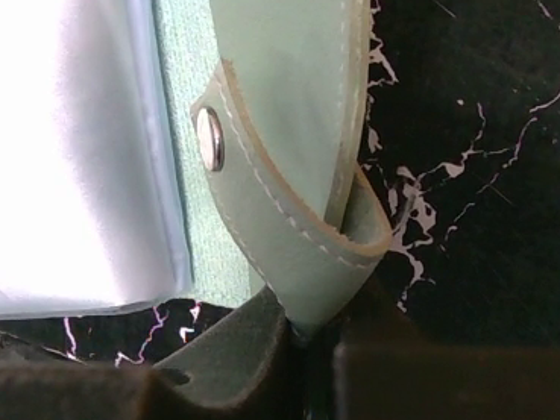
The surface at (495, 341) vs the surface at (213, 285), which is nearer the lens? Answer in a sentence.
The surface at (495, 341) sits closer.
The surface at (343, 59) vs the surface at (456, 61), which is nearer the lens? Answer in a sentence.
The surface at (343, 59) sits closer.
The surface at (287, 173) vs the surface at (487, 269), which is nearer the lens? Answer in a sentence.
The surface at (287, 173) sits closer.
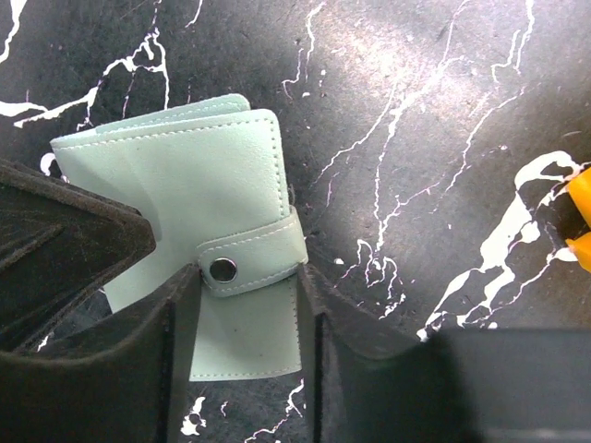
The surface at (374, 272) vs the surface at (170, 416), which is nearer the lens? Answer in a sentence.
The surface at (170, 416) sits closer.
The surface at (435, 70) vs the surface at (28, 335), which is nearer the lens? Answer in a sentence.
The surface at (28, 335) sits closer.
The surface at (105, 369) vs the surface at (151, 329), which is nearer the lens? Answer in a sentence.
The surface at (105, 369) sits closer.
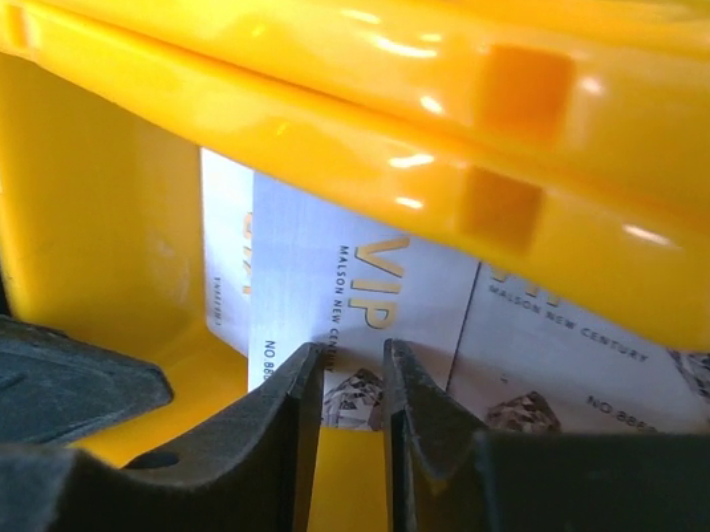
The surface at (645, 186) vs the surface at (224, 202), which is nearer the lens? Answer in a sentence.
The surface at (645, 186) sits closer.
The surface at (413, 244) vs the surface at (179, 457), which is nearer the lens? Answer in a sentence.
The surface at (179, 457) sits closer.
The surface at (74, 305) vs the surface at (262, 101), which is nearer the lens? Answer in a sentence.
The surface at (262, 101) sits closer.
